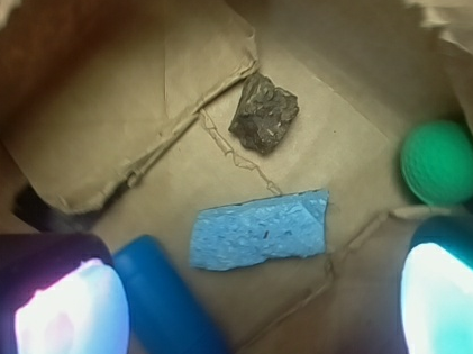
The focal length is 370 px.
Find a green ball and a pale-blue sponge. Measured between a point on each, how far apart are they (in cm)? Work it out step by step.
Green ball: at (442, 163), depth ≈ 16.2 cm
Pale-blue sponge: at (260, 230), depth ≈ 17.6 cm
Offset across the image ≈ 8.7 cm
Depth offset = 17.6 - 16.2 = 1.4 cm
Distance = sqrt(offset across the image^2 + depth offset^2) = sqrt(8.7^2 + 1.4^2) = 8.8 cm
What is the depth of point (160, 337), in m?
0.167
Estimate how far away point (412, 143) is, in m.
0.174
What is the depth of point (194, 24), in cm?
21.1
